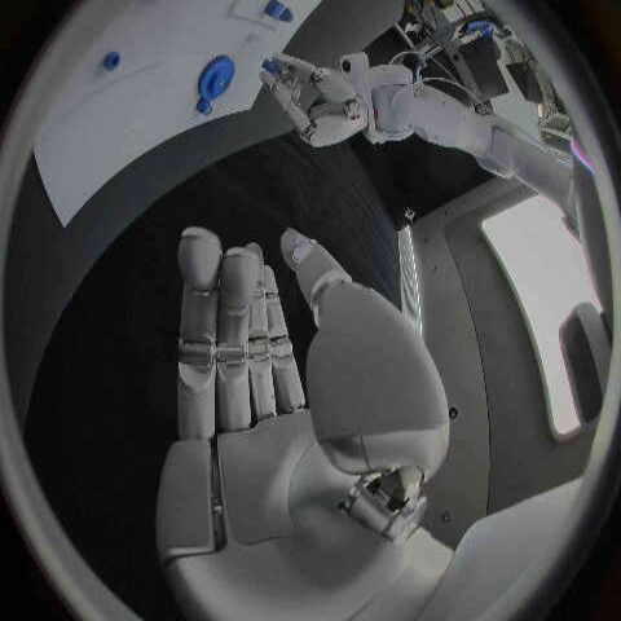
Operator: I'd like the distance from the camera to pixel <181, 146>. Answer in cm.
Robot: 20.9
Operator: Of the two, pixel <290, 163> and pixel <445, 188>, which is closest to the camera?
Robot: pixel <290, 163>
Operator: Of pixel <166, 183> and pixel <283, 164>, which one is farther from the camera?
Robot: pixel <283, 164>
Operator: I want to know how far pixel <450, 318> is from pixel <290, 163>. Answer in cm.
Robot: 178.8
Operator: In this image, which is closer: pixel <239, 140> or pixel <450, 318>?
Robot: pixel <239, 140>
